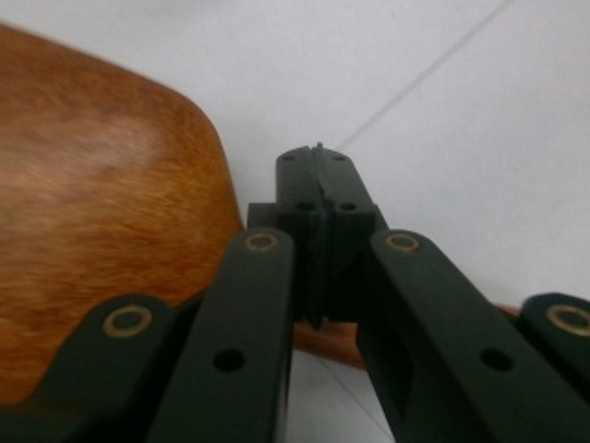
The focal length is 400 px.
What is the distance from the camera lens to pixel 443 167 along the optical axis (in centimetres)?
12.8

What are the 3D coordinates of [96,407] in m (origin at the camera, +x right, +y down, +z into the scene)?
(-0.024, 0.022, 0.047)

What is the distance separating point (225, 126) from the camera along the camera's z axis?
117 mm

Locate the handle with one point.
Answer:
(332,344)

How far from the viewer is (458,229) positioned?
12.7 cm

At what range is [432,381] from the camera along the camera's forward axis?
0.188 ft

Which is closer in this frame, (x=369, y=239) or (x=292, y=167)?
(x=369, y=239)

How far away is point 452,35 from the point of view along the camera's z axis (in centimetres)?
13.2

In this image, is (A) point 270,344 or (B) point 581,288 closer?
(A) point 270,344

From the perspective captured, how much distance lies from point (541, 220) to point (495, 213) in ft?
0.054

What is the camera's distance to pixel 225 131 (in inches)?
4.62

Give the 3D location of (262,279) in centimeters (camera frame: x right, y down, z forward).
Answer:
(-0.6, 1.0, 6.8)

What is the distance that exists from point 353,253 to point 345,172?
0.079 ft

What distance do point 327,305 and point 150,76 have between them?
8.2 cm

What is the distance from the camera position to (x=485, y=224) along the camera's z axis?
0.129 m

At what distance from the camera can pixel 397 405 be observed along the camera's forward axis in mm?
73

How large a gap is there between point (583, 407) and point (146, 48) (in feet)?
0.411

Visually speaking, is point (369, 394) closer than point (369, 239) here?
No
